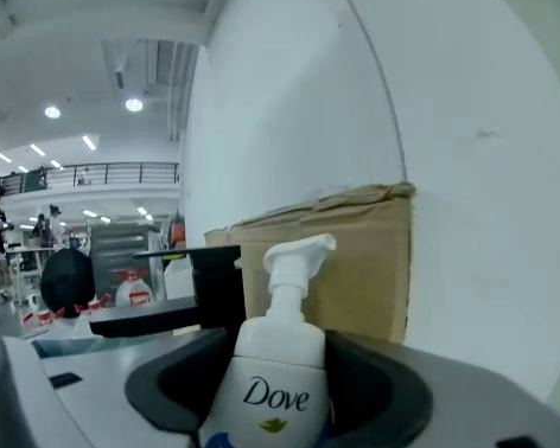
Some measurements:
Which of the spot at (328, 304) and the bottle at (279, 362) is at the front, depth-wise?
The bottle at (279, 362)
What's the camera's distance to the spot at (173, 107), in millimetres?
Around 4170 mm
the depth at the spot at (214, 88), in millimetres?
Around 750 mm
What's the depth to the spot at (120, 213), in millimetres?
Around 5011 mm
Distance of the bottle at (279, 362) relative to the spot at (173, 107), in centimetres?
Around 604 cm
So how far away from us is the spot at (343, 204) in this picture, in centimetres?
Around 11 cm
